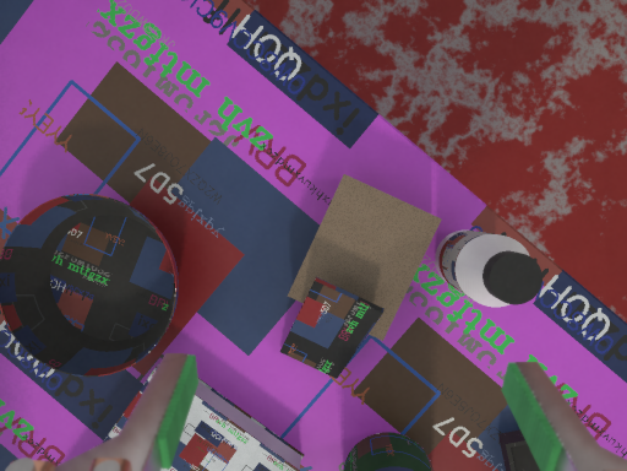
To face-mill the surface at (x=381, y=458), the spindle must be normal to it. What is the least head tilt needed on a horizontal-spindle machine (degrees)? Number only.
0
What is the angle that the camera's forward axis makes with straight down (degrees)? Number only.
4
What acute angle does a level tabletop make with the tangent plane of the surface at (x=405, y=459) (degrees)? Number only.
90
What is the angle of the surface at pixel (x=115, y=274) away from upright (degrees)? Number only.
90
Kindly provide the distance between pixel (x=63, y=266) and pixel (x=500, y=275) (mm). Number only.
341
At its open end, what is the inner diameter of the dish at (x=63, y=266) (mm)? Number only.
136
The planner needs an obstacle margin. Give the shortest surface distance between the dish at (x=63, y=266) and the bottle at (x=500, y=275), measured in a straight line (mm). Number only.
199
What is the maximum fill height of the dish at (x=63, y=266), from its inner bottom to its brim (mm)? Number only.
41
